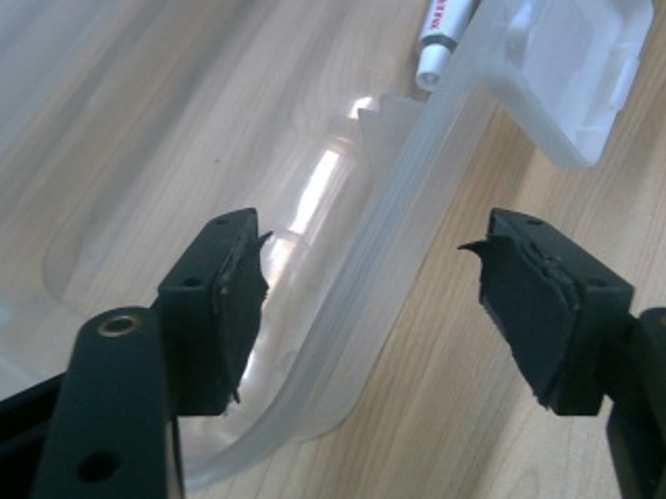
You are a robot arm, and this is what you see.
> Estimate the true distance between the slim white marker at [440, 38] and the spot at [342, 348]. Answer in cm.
14.6 cm
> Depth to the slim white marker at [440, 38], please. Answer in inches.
8.1 in
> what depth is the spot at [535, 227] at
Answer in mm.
97 mm
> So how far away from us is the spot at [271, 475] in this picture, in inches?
6.8 in
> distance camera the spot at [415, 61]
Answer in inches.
9.0 in
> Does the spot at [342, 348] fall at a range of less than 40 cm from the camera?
yes
